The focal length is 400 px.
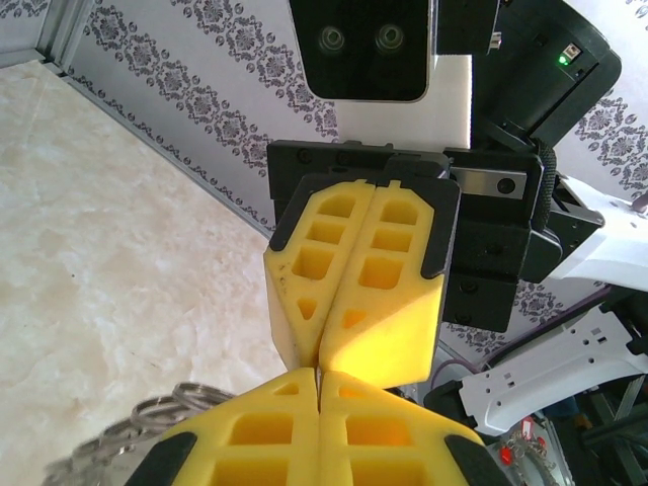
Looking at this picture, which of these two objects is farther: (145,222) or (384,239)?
(145,222)

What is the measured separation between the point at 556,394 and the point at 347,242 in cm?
45.0

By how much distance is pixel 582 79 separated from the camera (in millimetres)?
186

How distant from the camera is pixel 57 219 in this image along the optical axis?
444 mm

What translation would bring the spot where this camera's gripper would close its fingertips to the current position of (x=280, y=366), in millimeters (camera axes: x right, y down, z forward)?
(-49, 125, 435)

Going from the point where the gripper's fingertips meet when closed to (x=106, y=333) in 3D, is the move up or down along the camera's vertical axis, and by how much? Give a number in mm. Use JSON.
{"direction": "down", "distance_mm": 55}

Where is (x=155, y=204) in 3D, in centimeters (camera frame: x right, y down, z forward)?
(-22.9, -6.0, 56.1)

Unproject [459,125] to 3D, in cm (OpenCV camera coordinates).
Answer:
(5.2, -4.4, 14.5)

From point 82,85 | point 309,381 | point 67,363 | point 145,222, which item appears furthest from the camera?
point 82,85

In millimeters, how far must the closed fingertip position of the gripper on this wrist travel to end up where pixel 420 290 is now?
34

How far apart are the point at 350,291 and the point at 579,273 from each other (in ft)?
0.802

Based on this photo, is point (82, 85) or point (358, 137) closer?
point (358, 137)

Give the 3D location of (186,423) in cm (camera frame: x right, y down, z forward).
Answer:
(-2.2, 3.0, 6.8)

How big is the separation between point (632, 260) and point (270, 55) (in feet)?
1.767

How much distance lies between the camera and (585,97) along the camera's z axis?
19.4 centimetres

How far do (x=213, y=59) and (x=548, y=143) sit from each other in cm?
56.0

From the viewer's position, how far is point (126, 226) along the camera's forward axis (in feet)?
1.650

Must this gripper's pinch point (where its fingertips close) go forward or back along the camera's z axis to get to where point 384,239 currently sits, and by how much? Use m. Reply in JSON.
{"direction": "forward", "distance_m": 0.020}

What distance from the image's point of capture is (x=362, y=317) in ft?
0.315

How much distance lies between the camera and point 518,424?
83.4 cm

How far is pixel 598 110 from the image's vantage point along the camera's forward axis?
1.906 feet

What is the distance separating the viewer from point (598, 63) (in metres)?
0.180

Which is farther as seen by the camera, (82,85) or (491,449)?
(491,449)

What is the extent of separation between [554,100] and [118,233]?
18.47 inches

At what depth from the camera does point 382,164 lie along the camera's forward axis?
14.4 cm

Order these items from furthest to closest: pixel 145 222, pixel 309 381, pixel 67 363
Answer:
pixel 145 222 → pixel 67 363 → pixel 309 381

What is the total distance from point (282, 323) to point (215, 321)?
42.4 cm
